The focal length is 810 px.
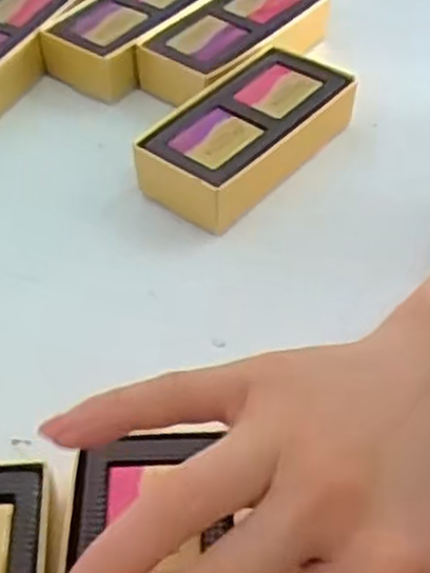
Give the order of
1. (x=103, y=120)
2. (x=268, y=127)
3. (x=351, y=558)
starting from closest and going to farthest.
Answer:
(x=351, y=558)
(x=268, y=127)
(x=103, y=120)

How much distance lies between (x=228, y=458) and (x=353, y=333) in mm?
161

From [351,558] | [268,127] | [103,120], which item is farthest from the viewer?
[103,120]

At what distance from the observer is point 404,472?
0.222 meters

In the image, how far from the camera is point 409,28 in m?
0.948

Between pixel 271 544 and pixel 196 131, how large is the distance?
245 millimetres

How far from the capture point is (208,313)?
36.3 cm

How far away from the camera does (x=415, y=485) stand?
0.724 feet

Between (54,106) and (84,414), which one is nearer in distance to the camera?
(84,414)

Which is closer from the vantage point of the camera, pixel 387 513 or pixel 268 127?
pixel 387 513

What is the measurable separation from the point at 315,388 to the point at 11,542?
11.4 cm

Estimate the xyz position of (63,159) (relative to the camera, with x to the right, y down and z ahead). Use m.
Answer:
(-0.083, -0.069, 0.437)

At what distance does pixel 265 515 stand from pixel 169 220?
0.724 ft

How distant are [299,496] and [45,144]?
0.287 m

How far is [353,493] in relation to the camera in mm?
216

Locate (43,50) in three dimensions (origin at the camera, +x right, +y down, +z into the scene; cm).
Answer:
(-10.1, -14.0, 47.0)

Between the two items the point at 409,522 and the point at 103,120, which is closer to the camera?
the point at 409,522

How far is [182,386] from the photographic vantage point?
0.785 feet

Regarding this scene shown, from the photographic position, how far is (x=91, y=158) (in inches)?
17.38

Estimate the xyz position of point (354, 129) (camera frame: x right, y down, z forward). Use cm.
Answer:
(7.7, -8.7, 44.7)

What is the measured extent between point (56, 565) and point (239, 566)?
2.90 inches

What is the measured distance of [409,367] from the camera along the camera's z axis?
0.822 feet

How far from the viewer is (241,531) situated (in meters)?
0.213
